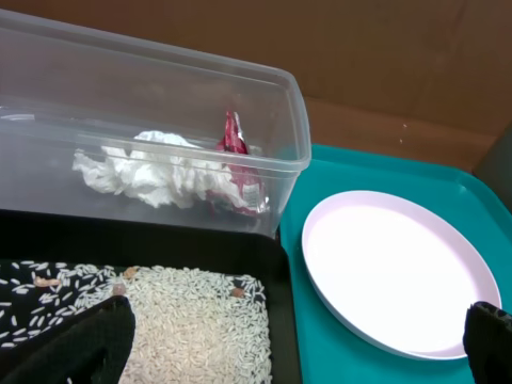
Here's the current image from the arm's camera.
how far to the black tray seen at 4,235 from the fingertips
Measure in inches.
9.6in
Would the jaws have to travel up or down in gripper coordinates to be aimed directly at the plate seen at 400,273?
down
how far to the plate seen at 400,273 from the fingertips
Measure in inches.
9.7in
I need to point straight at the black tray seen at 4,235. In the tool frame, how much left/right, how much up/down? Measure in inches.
left by 7.9in, then down by 2.2in
